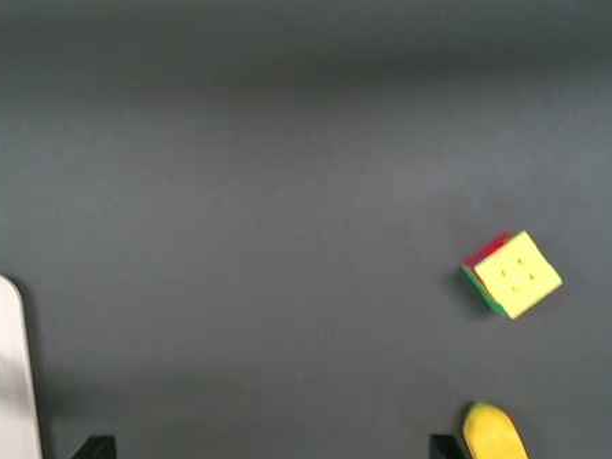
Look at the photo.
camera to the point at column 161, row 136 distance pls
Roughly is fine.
54 centimeters.
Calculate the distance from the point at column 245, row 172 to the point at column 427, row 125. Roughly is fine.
19 centimeters.
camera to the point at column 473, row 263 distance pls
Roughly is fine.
51 centimeters.
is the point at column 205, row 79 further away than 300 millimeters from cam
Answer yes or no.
Yes.
